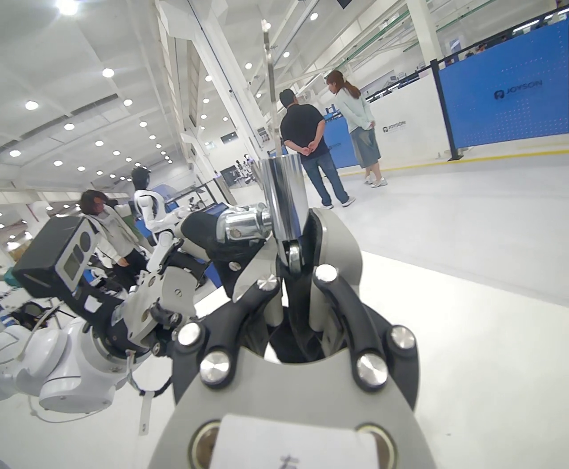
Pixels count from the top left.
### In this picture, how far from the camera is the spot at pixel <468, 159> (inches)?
98.3 inches

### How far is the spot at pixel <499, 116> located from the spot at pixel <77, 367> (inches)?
128.0 inches

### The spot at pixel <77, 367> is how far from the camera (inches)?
7.1 inches

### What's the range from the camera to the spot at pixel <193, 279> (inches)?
8.4 inches

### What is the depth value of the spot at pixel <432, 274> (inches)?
18.1 inches

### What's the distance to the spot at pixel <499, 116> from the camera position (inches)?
81.7 inches

